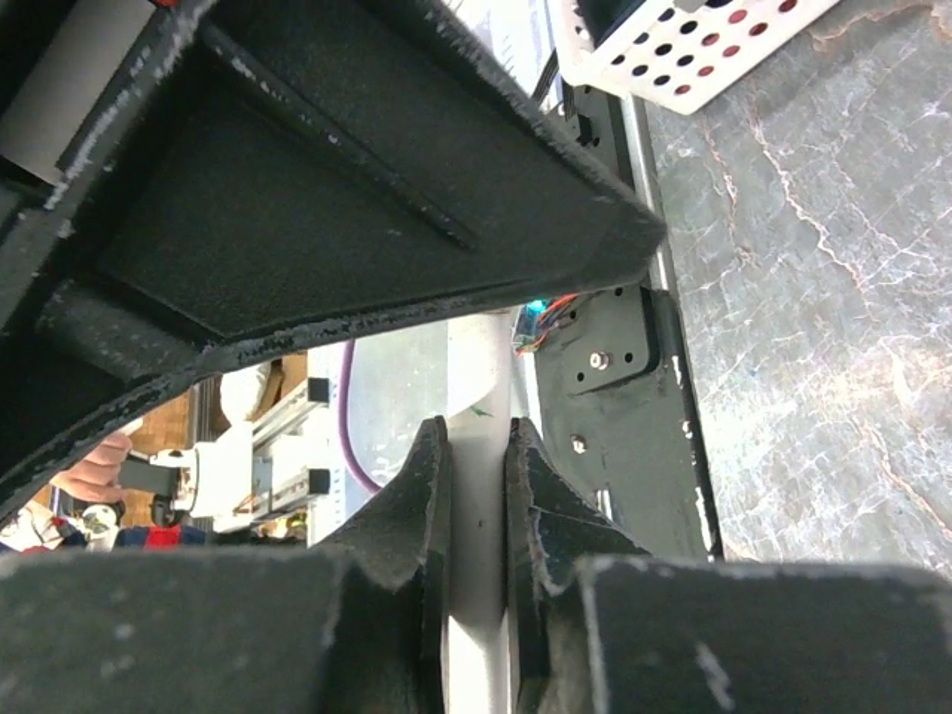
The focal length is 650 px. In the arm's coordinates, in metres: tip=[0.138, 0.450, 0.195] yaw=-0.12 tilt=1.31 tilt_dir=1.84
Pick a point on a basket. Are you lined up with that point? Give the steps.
Basket: pixel (680, 51)
Going straight down, the gripper lands at: (865, 459)
Offset right in the image: about -0.037 m
Offset up in the image: about 0.187 m
Image right, in the arm's axes = (cos(yaw), sin(yaw)) = (cos(-0.12), sin(-0.12)) = (0.993, -0.120)
Image up, in the arm's axes = (-sin(yaw), cos(yaw)) = (0.120, 0.993)
Move = offset right * image right + offset up * image up = -0.037 * (0.993, -0.120) + 0.187 * (0.120, 0.993) = (-0.014, 0.190) m
Target = tip + move = (0.138, 0.450) + (-0.014, 0.190) = (0.124, 0.640) m
Distance to move = sqrt((-0.014)^2 + 0.190^2) = 0.191 m
Lined up (within 0.02 m)? 0.191 >= 0.02, so no
